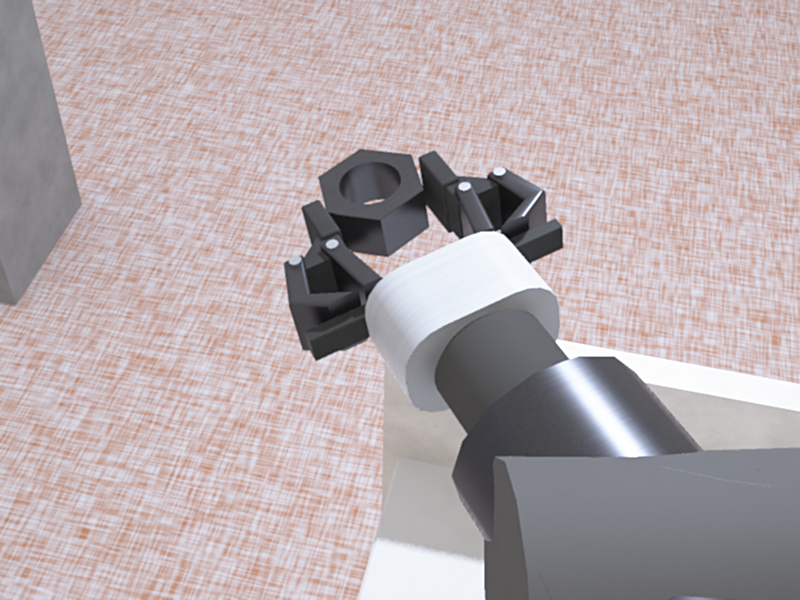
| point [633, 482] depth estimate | 29 cm |
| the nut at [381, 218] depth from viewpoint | 42 cm |
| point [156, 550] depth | 139 cm |
